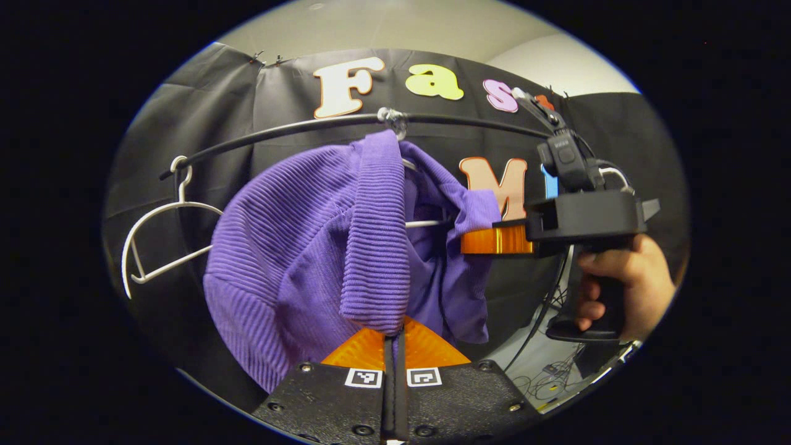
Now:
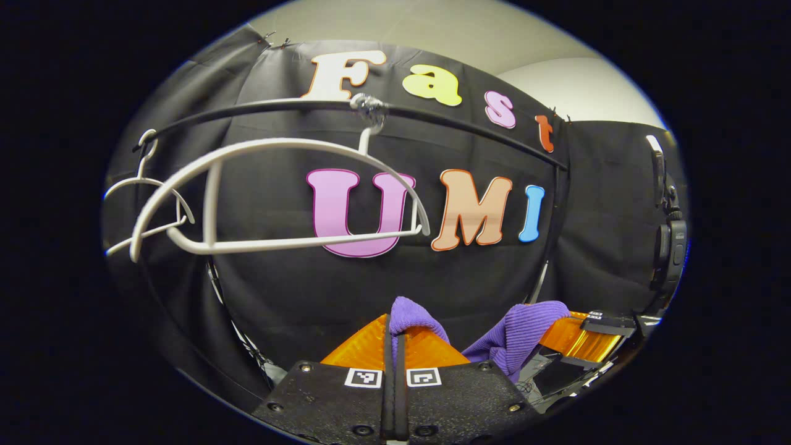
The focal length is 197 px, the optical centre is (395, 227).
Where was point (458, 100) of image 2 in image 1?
[461, 93]
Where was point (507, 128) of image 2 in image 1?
[511, 113]
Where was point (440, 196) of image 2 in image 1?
[462, 184]
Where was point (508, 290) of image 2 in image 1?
[539, 267]
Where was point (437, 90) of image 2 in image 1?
[439, 87]
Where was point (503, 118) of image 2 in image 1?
[505, 104]
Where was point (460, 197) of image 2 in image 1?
[480, 182]
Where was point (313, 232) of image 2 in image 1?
hidden
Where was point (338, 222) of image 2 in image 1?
hidden
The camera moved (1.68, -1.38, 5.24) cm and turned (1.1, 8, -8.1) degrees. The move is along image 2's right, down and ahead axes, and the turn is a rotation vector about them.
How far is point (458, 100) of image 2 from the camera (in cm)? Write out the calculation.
In image 1: (461, 93)
Lens distortion: too large to triangulate
Depth by eye ≈ 54.4 cm
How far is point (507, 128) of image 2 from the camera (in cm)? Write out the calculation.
In image 1: (511, 113)
Lens distortion: too large to triangulate
Depth by eye ≈ 61.0 cm
